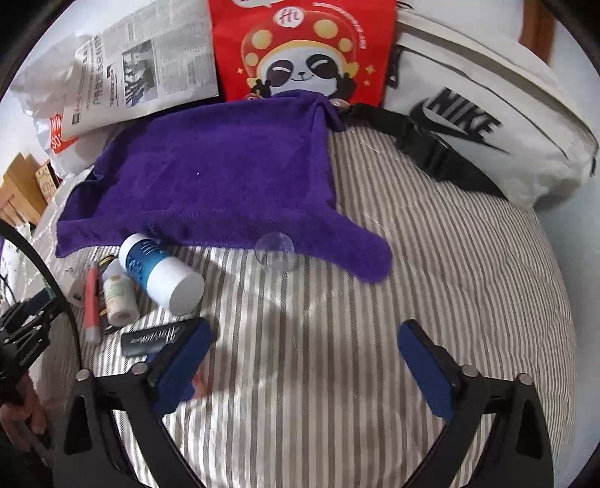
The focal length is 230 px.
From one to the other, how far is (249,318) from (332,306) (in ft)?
0.188

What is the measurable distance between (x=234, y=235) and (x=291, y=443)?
0.148 meters

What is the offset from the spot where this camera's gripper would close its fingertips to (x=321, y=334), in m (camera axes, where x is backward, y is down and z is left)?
(-0.015, 0.015, -0.010)

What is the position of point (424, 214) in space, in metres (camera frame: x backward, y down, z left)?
(-0.196, -0.039, -0.113)

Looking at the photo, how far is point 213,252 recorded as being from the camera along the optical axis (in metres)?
0.175

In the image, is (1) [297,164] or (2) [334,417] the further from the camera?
(1) [297,164]

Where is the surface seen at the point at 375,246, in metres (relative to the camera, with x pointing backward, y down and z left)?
(-0.149, -0.006, -0.047)

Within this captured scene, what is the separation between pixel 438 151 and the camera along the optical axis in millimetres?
201

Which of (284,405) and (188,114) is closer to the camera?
(284,405)

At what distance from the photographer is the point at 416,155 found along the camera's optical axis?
8.93 inches

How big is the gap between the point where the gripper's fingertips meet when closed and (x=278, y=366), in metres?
0.039

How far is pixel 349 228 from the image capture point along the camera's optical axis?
0.479 feet

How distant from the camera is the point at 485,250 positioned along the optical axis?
0.175m

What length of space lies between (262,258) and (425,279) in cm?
12.8

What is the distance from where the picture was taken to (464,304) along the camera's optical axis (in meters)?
0.150

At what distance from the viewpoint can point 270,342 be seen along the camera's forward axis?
0.142 meters

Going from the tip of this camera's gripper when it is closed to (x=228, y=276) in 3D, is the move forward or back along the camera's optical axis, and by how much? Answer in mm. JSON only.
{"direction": "forward", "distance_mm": 36}

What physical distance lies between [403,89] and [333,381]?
334mm

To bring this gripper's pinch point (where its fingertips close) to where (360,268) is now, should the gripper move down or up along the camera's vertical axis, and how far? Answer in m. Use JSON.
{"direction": "up", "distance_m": 0.027}

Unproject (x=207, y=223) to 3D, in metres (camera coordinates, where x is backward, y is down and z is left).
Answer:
(-0.153, -0.022, 0.070)

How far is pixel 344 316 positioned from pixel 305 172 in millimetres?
140

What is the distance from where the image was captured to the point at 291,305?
154 millimetres

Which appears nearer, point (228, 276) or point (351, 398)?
point (351, 398)

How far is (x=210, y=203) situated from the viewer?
0.198 meters

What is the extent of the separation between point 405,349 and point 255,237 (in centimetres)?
12.1

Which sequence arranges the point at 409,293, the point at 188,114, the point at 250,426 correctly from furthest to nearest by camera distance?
1. the point at 188,114
2. the point at 409,293
3. the point at 250,426

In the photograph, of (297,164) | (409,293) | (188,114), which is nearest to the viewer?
(409,293)
